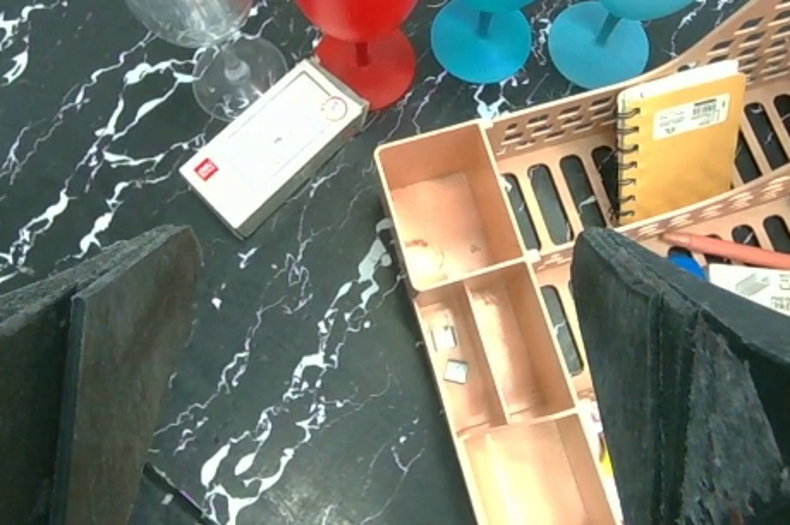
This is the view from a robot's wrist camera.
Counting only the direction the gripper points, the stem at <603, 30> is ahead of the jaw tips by 295 mm.
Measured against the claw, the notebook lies right.
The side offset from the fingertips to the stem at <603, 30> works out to 147 mm to the right.
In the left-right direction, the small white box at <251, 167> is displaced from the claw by 92 mm to the left.
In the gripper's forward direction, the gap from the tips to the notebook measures 193 mm.
